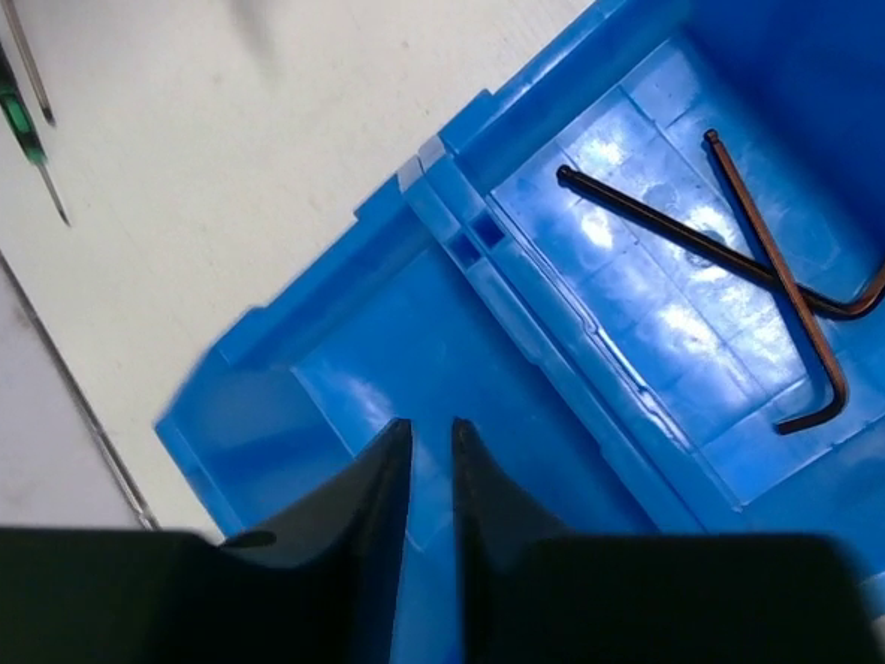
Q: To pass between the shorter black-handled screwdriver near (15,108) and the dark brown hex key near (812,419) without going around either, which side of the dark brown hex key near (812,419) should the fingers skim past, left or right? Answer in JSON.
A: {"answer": "left"}
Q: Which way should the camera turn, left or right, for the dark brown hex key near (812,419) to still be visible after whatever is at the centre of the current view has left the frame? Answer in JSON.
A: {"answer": "right"}
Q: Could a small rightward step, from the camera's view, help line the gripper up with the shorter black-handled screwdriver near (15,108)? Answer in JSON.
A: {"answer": "no"}
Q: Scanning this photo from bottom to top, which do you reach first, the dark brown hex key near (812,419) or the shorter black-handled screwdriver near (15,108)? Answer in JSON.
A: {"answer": "the dark brown hex key"}
